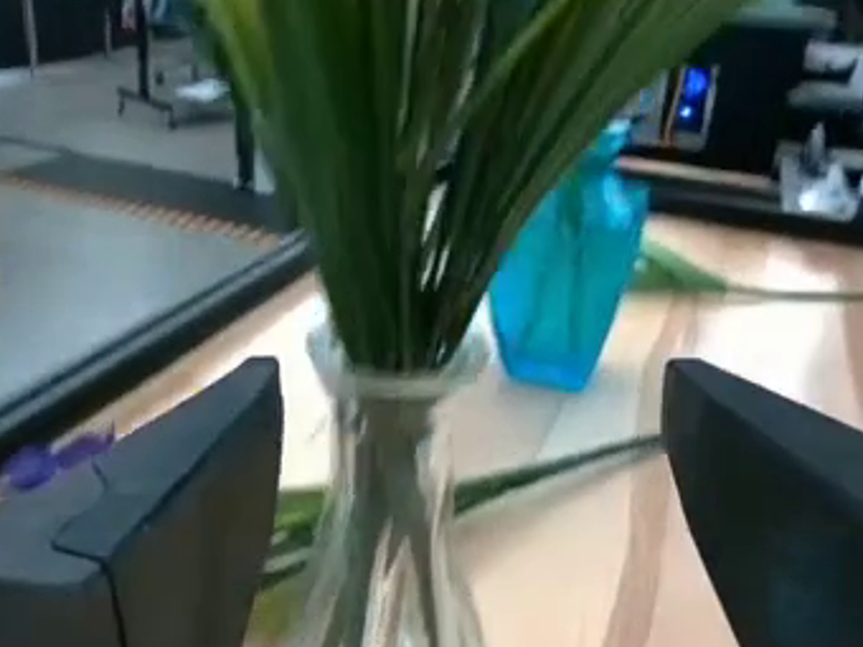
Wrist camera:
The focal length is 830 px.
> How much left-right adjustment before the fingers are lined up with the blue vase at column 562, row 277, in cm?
Right by 6 cm
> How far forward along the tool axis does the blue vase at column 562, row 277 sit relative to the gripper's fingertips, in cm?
25 cm
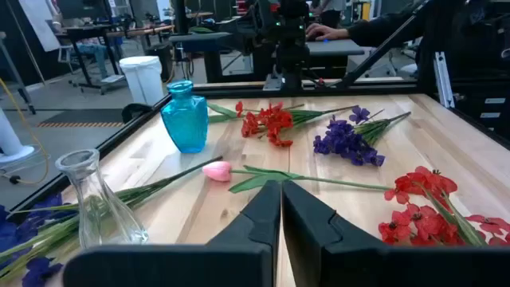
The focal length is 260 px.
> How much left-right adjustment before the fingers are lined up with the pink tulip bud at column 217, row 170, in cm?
Left by 7 cm
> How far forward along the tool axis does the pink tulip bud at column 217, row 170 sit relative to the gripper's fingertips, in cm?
26 cm
